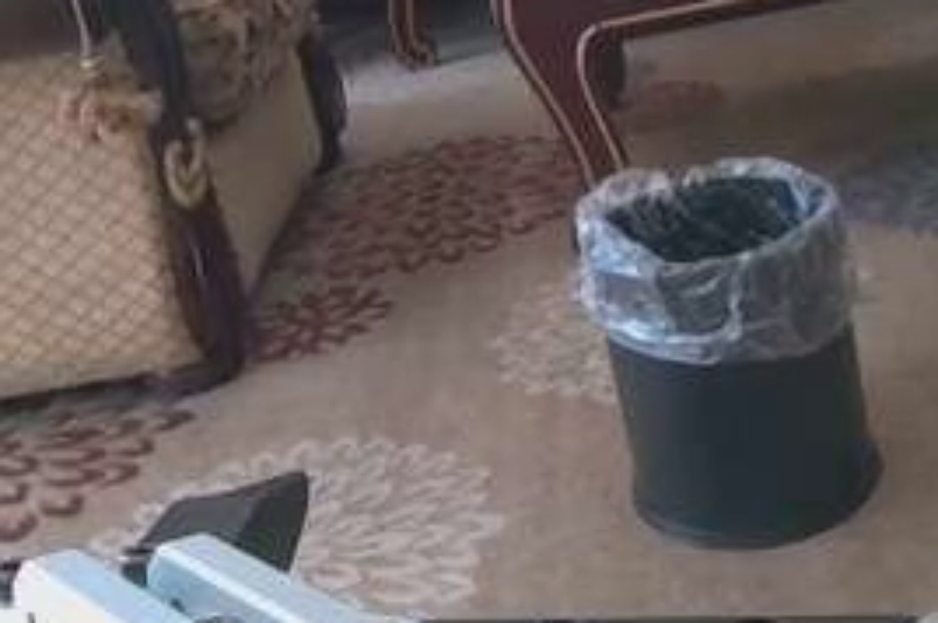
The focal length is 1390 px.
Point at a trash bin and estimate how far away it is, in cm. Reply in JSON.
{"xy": [712, 393], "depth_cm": 113.0}
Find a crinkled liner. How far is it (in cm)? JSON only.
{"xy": [775, 302], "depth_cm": 110.3}
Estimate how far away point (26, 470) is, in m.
1.597
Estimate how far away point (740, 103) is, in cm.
236.8
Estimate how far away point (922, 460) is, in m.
1.251
